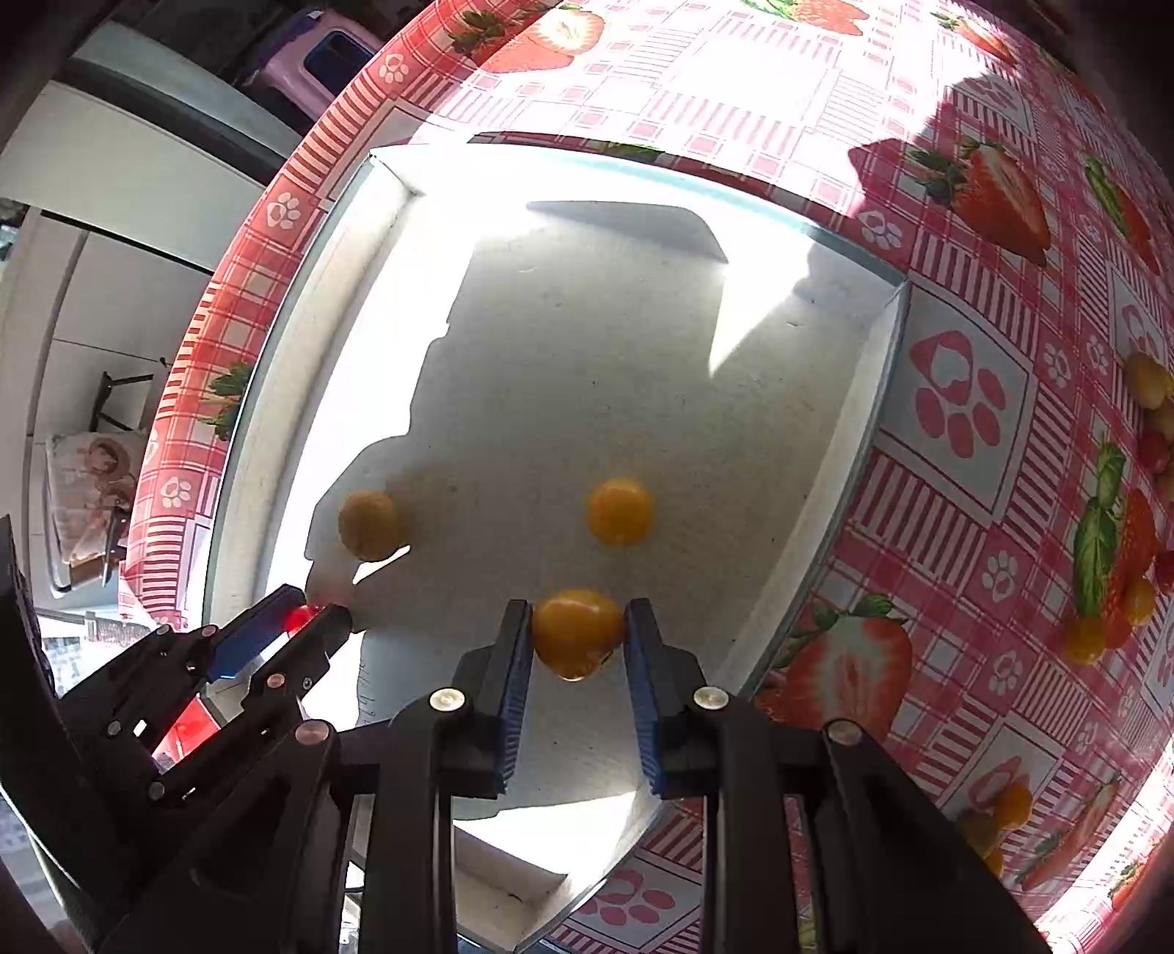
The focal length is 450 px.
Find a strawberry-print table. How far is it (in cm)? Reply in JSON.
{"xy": [954, 514], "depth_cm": 11.3}
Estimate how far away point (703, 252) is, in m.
0.133
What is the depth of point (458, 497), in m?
0.156
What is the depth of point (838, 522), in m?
0.096
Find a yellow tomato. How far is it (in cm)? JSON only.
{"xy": [577, 632], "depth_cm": 11.0}
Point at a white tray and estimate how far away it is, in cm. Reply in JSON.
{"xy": [353, 221], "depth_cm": 14.9}
